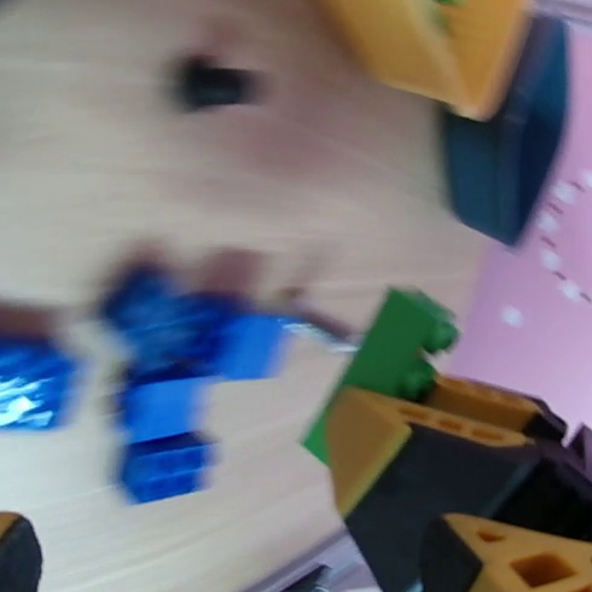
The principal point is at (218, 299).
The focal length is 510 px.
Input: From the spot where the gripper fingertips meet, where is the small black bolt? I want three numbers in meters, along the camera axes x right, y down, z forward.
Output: (-0.009, -0.126, 0.086)
